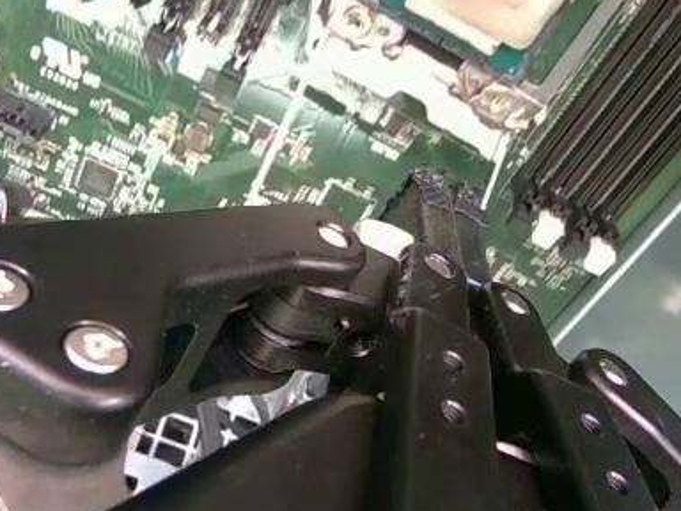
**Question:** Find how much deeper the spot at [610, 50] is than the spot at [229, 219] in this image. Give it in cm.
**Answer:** 9.0

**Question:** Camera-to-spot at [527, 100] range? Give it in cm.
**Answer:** 20.4

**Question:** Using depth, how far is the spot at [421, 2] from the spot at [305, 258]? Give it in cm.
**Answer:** 10.7

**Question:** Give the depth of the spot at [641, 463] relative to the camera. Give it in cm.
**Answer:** 10.4

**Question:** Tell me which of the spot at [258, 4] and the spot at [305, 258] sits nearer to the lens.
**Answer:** spot at [305, 258]

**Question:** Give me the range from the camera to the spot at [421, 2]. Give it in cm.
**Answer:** 18.6

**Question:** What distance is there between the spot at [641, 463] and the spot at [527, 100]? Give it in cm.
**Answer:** 12.6

